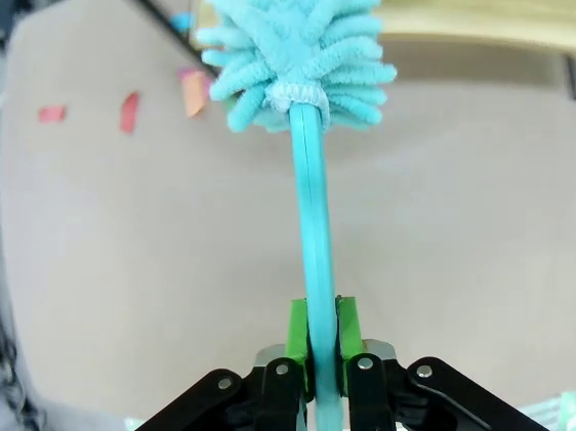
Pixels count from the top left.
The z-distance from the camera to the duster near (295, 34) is 4 in.
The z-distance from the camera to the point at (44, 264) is 17 in.
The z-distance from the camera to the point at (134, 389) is 17 in.
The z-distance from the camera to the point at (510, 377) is 15 in.
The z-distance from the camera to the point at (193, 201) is 16 in.
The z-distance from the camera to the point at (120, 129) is 16 in.
